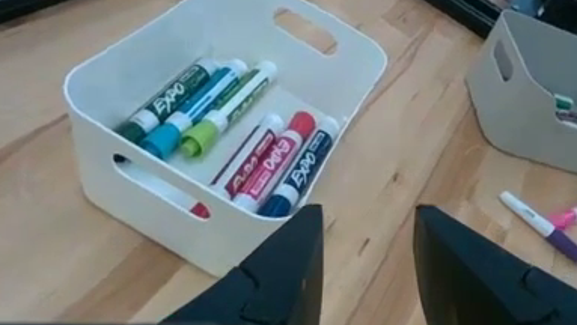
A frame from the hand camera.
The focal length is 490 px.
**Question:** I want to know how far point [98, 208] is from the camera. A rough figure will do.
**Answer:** 30 centimeters from the camera.

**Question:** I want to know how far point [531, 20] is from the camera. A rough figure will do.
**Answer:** 51 centimeters from the camera.

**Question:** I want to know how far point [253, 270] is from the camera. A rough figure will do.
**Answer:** 7 centimeters from the camera.

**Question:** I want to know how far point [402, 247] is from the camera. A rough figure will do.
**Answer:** 35 centimeters from the camera.

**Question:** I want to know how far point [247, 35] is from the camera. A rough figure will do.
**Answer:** 40 centimeters from the camera.

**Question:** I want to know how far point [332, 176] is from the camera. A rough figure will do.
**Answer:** 38 centimeters from the camera.

